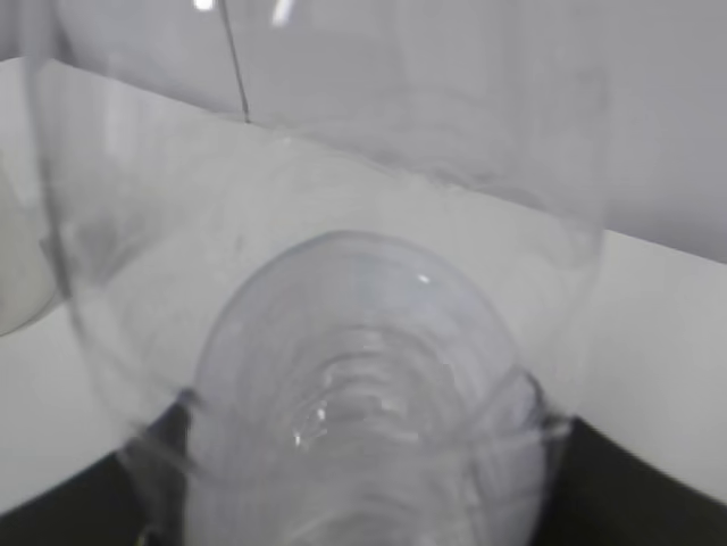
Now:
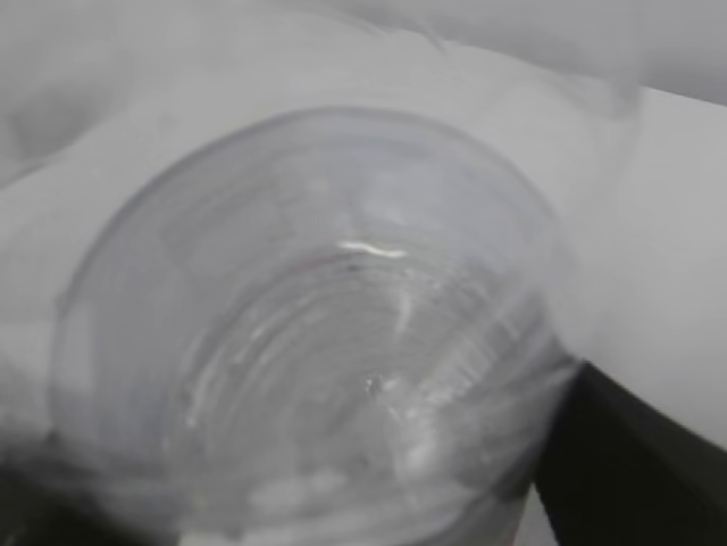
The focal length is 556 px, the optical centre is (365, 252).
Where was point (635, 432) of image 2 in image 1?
on the gripper
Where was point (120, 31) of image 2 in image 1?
[172, 160]
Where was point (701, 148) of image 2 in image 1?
out of view
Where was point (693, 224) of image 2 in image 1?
out of view
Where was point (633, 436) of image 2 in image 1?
on the gripper
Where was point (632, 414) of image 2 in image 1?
on the gripper
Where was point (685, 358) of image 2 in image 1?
out of view
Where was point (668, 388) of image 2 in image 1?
out of view
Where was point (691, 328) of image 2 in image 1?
out of view
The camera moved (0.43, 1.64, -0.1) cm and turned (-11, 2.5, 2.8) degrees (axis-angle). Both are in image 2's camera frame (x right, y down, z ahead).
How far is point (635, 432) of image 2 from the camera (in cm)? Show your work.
Same point in image 1: it moves with the camera, so can't triangulate
Depth ≈ 7.8 cm
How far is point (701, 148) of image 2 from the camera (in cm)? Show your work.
Same point in image 1: out of view, so can't triangulate
Depth ≈ 25.3 cm
